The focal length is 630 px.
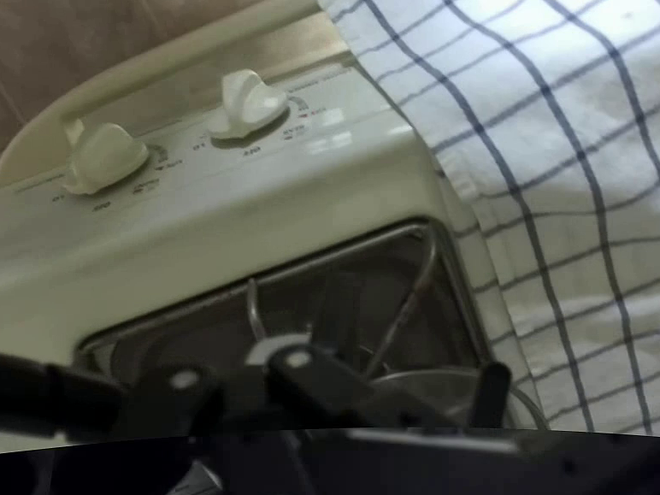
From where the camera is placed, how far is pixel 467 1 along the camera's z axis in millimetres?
367

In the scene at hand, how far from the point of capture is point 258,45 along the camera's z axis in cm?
42.5

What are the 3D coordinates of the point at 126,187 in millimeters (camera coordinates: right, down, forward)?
(-113, -34, 372)

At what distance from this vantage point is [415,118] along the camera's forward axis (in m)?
0.311

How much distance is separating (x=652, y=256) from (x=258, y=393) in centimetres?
30.9

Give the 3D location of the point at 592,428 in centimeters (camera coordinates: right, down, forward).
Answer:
(17.6, 12.3, 40.6)

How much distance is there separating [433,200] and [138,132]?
208 mm

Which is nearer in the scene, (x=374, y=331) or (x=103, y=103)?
(x=374, y=331)

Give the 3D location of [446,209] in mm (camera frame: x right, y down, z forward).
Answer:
(62, -21, 330)

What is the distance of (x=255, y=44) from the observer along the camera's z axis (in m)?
0.423

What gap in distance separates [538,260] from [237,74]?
0.670 feet

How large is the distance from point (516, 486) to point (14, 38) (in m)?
1.212

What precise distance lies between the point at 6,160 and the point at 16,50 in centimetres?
77.0

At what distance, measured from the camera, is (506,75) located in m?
0.306

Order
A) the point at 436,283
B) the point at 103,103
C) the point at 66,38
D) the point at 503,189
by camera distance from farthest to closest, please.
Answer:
the point at 66,38
the point at 103,103
the point at 436,283
the point at 503,189

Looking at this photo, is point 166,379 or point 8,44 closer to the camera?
point 166,379

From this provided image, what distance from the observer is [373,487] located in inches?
3.46

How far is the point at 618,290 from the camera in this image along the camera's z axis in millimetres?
360

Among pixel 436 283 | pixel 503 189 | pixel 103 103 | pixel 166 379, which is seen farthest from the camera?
pixel 103 103

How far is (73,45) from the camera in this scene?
110.2cm

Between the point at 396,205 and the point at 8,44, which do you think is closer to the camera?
the point at 396,205

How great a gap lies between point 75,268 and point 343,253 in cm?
13.6

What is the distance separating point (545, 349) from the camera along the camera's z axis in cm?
37.4
